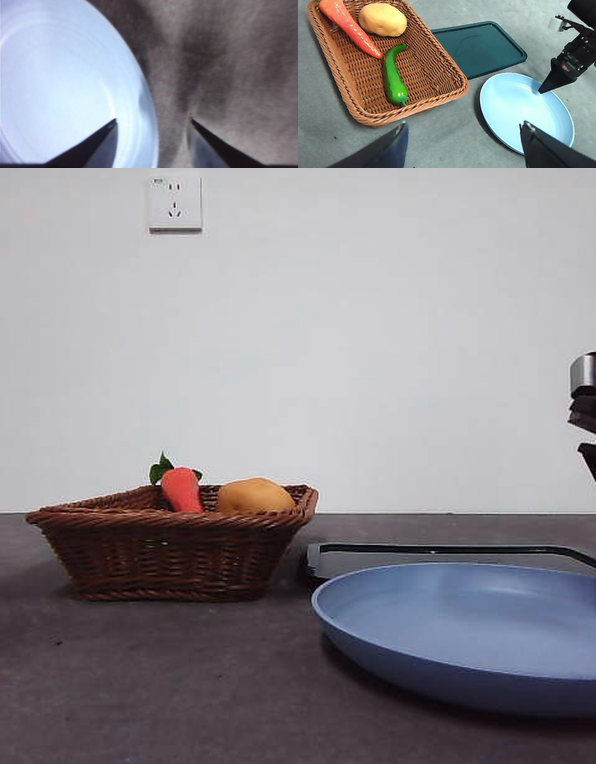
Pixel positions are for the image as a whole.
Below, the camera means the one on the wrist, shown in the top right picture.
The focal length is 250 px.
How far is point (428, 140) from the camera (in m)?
0.411
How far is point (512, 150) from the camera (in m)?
0.449
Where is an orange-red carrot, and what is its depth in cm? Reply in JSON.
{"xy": [348, 25], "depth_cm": 45.2}
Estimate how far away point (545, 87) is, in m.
0.537
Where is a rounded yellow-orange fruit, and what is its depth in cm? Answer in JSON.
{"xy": [383, 18], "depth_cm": 48.5}
